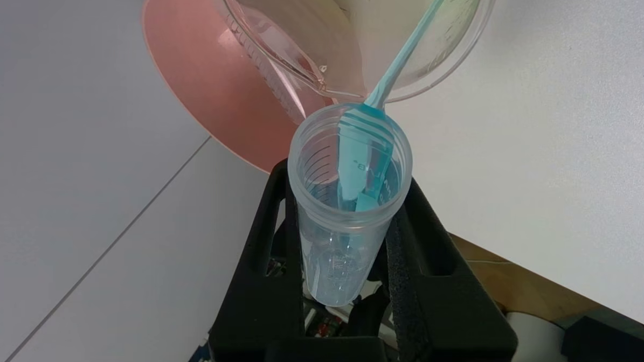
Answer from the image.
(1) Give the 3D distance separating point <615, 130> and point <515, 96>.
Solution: 5.2 cm
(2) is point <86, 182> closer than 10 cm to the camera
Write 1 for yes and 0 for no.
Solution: 0
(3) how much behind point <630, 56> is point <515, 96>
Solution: 4.4 cm
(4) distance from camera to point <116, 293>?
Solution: 37.9 cm
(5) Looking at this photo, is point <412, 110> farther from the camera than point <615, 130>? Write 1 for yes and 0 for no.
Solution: 1
